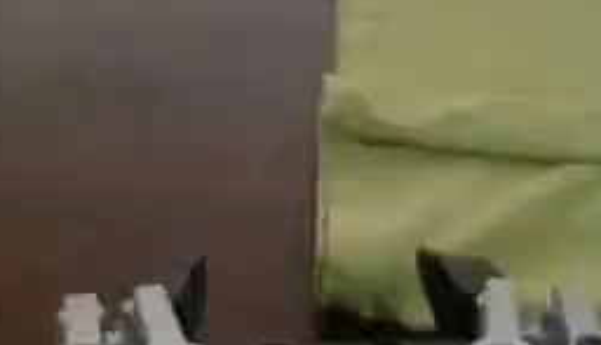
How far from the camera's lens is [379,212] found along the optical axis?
292mm

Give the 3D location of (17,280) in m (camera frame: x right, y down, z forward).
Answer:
(-0.102, 0.038, 0.282)

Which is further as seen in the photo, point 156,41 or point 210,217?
point 156,41

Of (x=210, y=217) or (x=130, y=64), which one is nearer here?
(x=210, y=217)

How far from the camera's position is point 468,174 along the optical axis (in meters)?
0.307

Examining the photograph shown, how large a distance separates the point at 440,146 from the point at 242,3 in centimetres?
15.0

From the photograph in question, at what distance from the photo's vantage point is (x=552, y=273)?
0.275 m

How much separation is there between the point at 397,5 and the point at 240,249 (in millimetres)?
171

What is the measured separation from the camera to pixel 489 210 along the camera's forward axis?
0.291 m

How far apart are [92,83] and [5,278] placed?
0.374 ft

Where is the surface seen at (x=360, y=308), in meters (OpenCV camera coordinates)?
(0.020, 0.045, 0.267)

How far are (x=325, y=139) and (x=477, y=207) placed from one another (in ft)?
0.223

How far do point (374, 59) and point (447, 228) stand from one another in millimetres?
108

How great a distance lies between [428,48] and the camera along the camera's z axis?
36.8 cm

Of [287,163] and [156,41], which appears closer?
[287,163]

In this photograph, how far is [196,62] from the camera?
372 mm

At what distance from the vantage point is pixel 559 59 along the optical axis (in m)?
0.361

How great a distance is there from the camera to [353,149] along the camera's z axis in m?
0.319

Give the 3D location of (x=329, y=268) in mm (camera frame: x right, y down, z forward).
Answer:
(10, 32, 269)

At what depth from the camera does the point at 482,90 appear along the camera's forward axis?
1.127 ft

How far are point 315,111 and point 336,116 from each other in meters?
0.023
